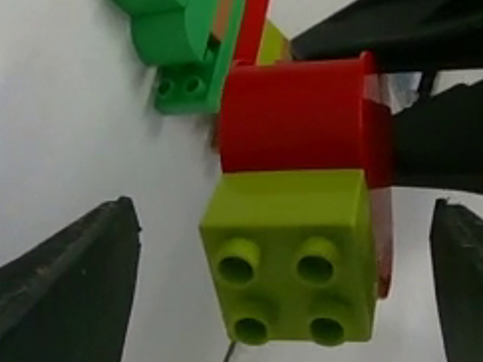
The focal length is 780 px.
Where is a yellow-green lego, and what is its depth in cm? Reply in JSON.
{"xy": [289, 241], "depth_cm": 15.2}
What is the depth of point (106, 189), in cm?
33.4
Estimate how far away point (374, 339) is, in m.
0.546
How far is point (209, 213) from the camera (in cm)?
15.8
